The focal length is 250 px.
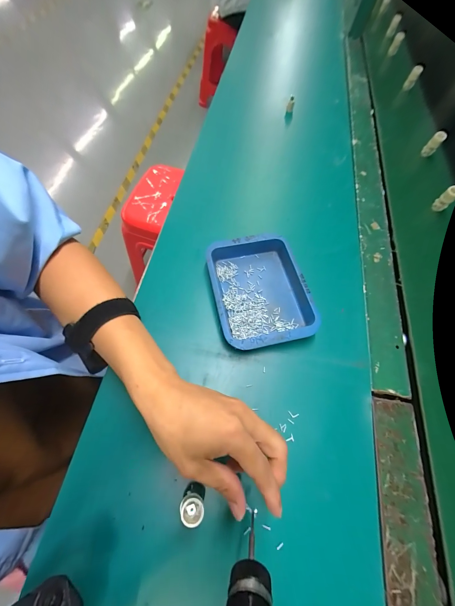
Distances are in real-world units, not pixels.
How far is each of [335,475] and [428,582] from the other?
0.10m

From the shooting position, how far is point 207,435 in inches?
7.33

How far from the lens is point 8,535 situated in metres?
0.24

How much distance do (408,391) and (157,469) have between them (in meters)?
0.30

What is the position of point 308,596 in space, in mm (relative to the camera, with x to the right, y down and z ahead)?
(71, 256, 215)

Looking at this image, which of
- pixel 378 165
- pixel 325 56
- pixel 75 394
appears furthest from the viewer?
pixel 325 56

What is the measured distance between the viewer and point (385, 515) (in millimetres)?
239

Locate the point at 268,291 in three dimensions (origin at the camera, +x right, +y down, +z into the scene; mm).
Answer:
(56, -16, 336)

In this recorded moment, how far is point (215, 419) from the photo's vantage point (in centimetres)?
19.2

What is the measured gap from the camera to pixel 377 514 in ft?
0.78

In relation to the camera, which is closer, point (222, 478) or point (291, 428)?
point (222, 478)

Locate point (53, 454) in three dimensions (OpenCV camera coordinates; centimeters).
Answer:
(-20.5, 17.9, 29.1)

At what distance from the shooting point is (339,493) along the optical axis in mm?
244

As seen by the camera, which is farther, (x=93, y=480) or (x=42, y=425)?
(x=42, y=425)

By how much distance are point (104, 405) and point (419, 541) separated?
0.34m

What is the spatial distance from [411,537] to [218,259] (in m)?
0.36

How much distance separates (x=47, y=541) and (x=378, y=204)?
59.4cm

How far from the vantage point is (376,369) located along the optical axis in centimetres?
30.0

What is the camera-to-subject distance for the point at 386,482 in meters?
0.25

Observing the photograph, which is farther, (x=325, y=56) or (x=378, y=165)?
(x=325, y=56)

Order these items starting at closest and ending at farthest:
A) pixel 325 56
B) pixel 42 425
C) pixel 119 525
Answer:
1. pixel 119 525
2. pixel 42 425
3. pixel 325 56

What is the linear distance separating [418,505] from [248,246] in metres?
0.34

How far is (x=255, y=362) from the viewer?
299mm
